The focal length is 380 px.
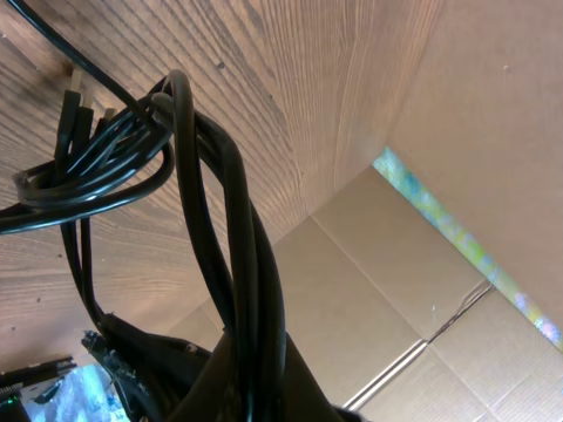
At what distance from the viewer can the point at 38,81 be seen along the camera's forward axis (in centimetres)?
19.7

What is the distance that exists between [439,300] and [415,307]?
0.061 m

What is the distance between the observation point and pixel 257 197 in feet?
1.988

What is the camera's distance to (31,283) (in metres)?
0.351

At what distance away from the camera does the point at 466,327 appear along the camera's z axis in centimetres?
94.8

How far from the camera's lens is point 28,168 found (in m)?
0.238

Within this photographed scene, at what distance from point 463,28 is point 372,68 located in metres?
0.129

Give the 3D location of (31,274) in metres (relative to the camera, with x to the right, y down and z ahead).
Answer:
(-0.233, 0.059, 0.340)

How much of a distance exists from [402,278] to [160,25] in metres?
0.897

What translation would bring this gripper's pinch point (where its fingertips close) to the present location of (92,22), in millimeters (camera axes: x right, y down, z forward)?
(-93, -132, 98)

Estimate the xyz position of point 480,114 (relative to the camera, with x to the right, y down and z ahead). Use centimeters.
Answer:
(30.5, -14.9, 59.8)

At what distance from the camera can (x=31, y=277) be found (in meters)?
0.342

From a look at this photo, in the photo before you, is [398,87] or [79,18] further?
[398,87]

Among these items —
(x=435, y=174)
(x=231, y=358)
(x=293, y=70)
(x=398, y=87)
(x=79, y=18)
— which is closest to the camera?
(x=231, y=358)

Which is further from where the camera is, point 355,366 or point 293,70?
point 355,366

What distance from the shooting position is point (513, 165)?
62.6cm

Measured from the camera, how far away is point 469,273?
0.978 meters

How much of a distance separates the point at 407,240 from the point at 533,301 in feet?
1.032

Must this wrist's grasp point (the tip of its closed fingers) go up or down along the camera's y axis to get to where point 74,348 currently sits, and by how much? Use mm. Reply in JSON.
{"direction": "down", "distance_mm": 187}

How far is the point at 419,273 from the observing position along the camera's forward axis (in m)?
0.986

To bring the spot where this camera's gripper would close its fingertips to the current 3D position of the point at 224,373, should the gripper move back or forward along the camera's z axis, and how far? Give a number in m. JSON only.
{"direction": "back", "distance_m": 0.028}

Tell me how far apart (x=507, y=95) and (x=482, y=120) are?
83mm

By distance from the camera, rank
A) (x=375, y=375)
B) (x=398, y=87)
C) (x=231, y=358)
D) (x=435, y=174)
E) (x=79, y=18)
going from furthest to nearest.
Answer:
(x=375, y=375)
(x=435, y=174)
(x=398, y=87)
(x=79, y=18)
(x=231, y=358)

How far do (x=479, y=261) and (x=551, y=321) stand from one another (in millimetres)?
204

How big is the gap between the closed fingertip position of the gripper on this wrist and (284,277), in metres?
0.919

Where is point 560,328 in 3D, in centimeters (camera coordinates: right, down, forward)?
(64.9, 27.5, 91.4)

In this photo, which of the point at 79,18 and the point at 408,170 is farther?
the point at 408,170
